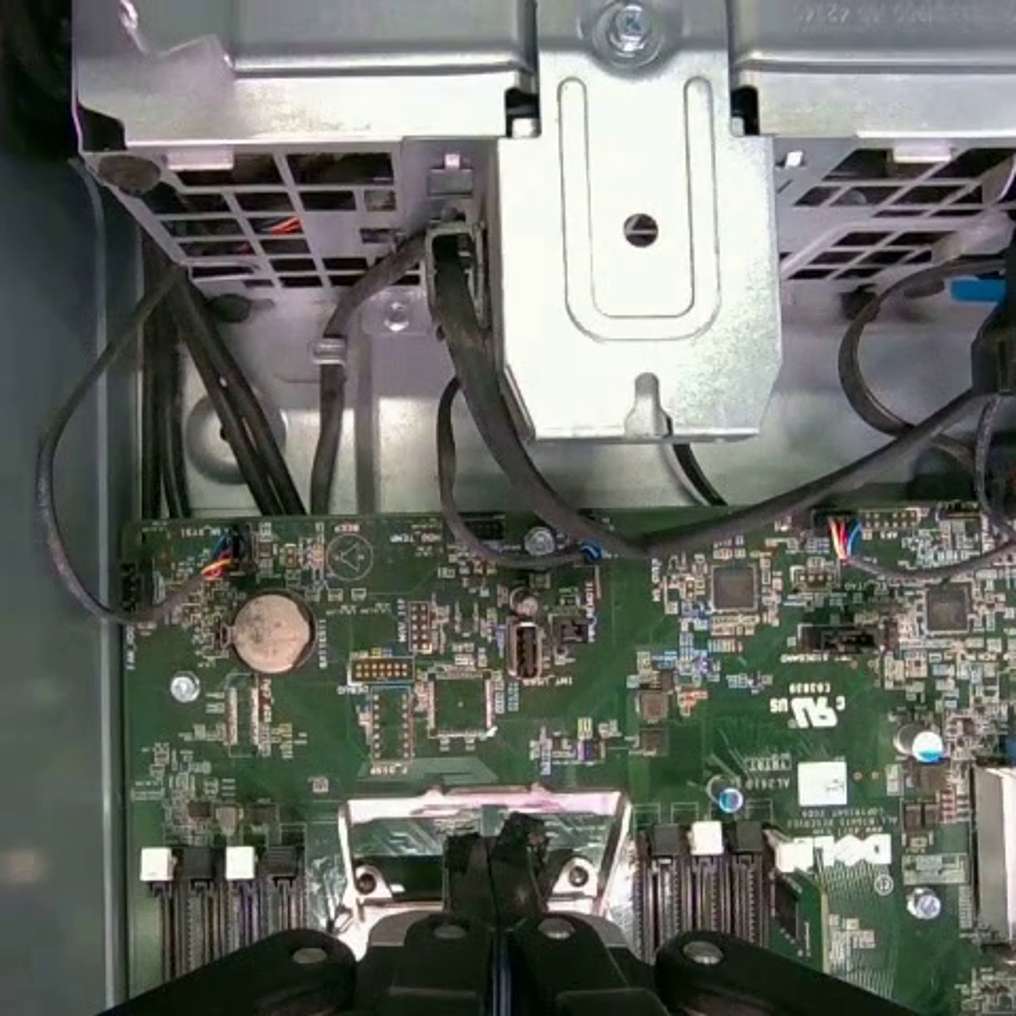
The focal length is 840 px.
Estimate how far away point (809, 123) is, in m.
0.149
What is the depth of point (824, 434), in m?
0.242
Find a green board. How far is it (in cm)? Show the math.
Location: (678, 682)
Opposite edges: (125, 755), (971, 767)
Apparent size = √((971 - 125)² + (767 - 755)²) = 846 px
True size ≈ 22.9 cm
Depth = focal length × true size / apparent size = 840 × 22.9 / 846 = 22.7 cm
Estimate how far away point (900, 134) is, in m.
0.150
